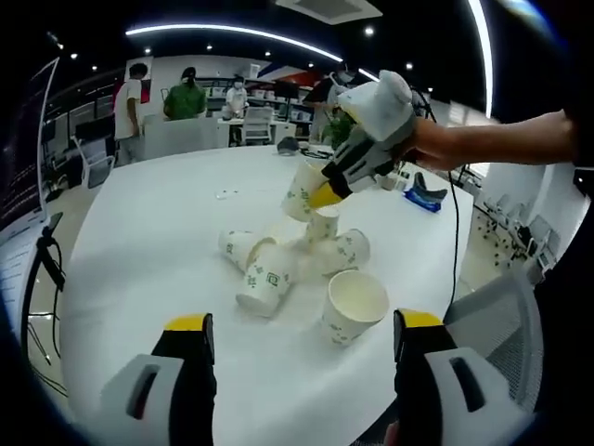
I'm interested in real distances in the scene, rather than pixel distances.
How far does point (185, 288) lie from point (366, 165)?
0.322 metres

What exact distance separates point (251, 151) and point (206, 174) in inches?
15.97

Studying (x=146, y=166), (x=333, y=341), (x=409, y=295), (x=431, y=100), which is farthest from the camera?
(x=431, y=100)

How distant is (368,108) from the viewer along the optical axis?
0.553 feet

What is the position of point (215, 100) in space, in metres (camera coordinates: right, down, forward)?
(-2.001, -2.846, 3.617)

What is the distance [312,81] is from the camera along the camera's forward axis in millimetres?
4983

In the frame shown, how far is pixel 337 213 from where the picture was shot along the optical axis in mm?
375

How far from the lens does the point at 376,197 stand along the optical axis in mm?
715

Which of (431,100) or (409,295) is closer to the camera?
(409,295)

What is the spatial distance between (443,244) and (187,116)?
243.3cm

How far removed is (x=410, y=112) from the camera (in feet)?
0.555

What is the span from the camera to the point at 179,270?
29.1 cm

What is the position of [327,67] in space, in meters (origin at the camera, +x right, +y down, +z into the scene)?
(0.792, -4.814, 4.643)

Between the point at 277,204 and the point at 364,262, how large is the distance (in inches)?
11.42

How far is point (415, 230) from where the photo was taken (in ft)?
1.780

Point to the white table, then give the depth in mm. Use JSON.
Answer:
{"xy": [139, 260], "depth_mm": 279}

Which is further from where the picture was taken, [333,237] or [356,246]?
[333,237]

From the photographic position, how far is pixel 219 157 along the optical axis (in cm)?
85.3
